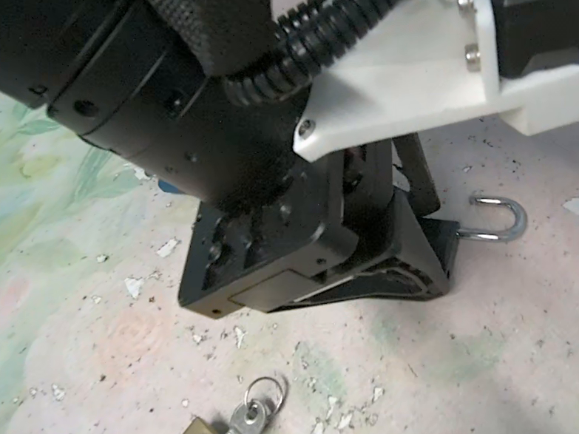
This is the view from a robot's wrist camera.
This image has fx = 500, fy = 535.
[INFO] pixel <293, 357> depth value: 239 mm
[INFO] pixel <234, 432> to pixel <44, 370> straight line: 118 mm
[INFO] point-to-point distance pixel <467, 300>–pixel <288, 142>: 119 mm
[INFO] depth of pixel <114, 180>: 368 mm
